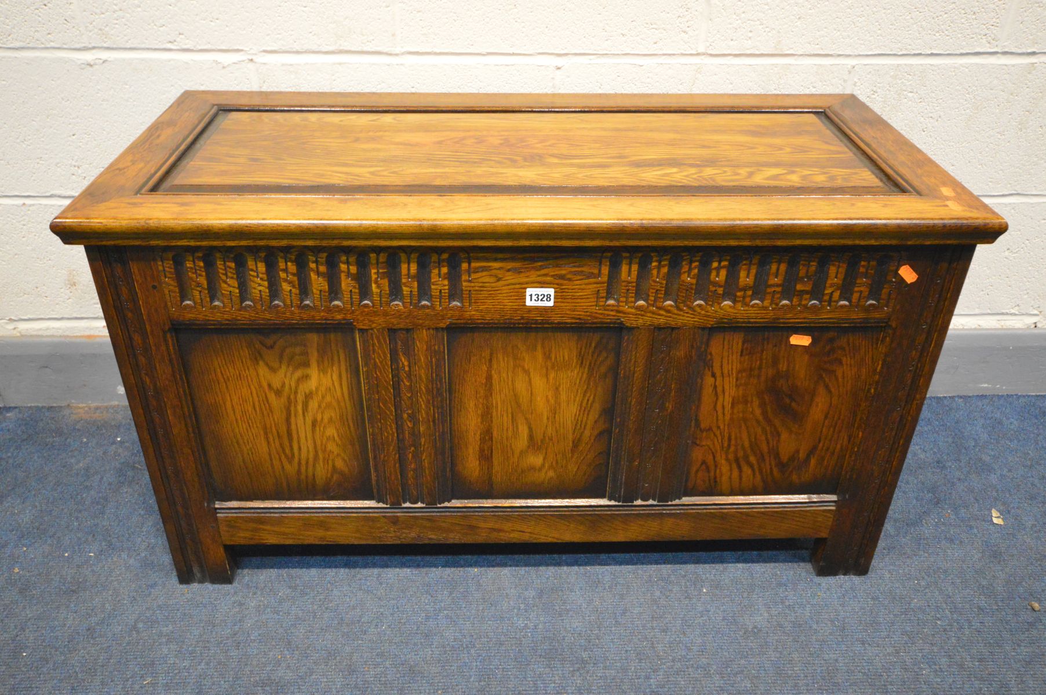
- How far does the oak blanket chest lie from the point of view of this shot? I need it in feet. Tell me briefly.
- It's about 4.4 ft away.
- Along the viewing direction, how far away is the raised wooden panel seen at x=524, y=152? I need it in feet. Tell me briefly.
- Maybe 4.6 ft.
- What's the camera's distance to the chest lid? I need it in feet. Tell me briefly.
- About 4.5 ft.
- distance from camera to the spot at x=127, y=348? I need it in feet. Tell me briefly.
- 4.4 ft.
